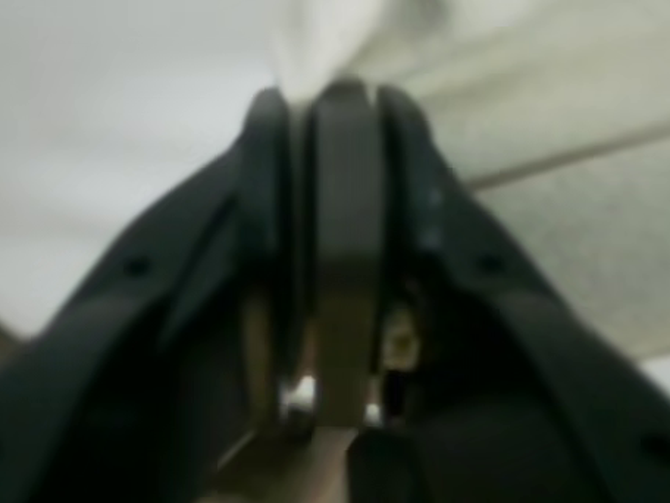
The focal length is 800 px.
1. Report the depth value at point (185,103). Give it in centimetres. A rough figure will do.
27
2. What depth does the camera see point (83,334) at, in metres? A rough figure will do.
0.07
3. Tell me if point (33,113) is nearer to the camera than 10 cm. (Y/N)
N.
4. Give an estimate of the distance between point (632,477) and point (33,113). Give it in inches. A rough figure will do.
11
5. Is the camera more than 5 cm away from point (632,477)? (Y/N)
Y.
